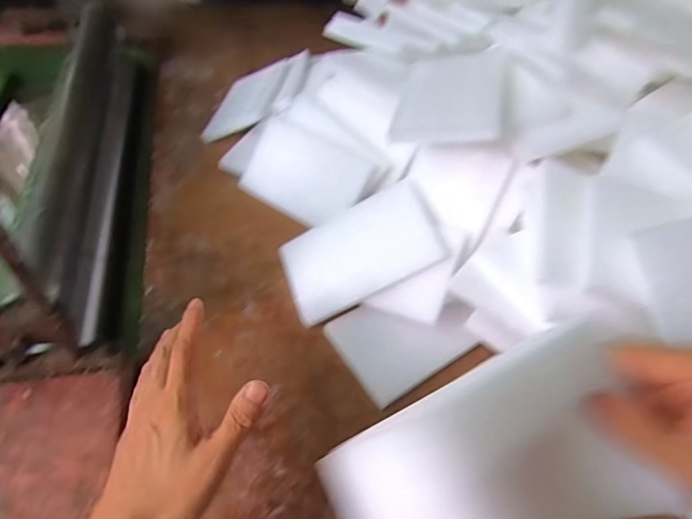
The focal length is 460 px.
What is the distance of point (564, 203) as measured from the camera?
40.3cm

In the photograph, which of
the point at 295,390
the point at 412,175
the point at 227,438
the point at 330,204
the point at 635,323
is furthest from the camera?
the point at 330,204

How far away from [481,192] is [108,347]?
1.385 feet

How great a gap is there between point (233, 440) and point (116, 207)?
46.4 cm

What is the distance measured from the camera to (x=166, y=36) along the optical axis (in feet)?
2.963

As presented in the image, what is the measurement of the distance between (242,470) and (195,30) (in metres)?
0.888

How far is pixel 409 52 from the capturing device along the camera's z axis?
1.996ft

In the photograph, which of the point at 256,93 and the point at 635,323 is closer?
the point at 635,323

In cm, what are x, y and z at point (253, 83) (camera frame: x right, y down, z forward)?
(-15.4, -29.4, 76.4)

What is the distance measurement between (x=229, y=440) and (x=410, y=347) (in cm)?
25.4

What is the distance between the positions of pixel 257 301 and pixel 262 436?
0.529 ft

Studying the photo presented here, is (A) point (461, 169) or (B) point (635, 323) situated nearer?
(B) point (635, 323)

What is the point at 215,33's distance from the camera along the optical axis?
0.982 meters

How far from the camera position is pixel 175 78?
2.789 feet

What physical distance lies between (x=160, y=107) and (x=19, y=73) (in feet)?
1.009

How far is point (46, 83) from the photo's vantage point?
88.3 centimetres

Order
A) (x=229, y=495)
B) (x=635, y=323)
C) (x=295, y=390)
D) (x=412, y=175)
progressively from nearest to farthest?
(x=635, y=323)
(x=229, y=495)
(x=295, y=390)
(x=412, y=175)

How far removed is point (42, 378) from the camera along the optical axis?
0.443 metres

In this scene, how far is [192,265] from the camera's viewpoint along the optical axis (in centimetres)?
58.3

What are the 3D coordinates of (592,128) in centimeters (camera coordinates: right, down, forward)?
(24.8, -13.2, 46.2)

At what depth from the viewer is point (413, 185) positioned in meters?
0.534

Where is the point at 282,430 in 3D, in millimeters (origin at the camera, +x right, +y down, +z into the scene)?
(-63, 169, 452)

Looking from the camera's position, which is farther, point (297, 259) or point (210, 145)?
point (210, 145)
